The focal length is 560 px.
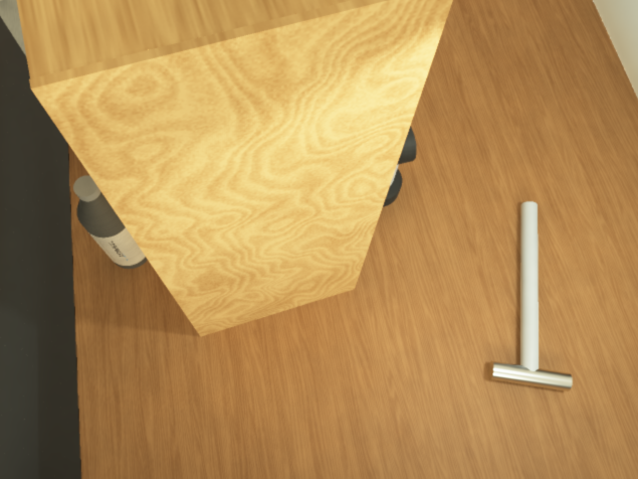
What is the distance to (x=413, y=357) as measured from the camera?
843 millimetres

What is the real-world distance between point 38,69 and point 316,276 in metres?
0.502

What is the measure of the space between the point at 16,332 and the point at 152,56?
687mm

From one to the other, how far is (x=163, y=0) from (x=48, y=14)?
64 millimetres

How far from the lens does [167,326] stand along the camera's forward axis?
33.21 inches

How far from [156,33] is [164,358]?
608 mm

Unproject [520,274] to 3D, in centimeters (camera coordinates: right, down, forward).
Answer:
(31.2, 5.4, 88.9)

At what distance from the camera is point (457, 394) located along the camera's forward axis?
82.5 cm

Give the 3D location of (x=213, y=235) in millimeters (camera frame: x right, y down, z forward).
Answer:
(-100, -3, 532)

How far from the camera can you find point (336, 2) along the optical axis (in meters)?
0.322

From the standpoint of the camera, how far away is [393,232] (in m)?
0.918

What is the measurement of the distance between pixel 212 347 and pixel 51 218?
468 millimetres

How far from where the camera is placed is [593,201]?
955 mm

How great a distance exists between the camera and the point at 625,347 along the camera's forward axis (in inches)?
34.00

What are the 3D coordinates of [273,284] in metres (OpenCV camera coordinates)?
(-0.058, 0.058, 0.726)

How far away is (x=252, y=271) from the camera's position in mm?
656

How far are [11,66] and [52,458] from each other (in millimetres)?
679

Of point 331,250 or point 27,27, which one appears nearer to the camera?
point 27,27

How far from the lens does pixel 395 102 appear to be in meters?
0.425
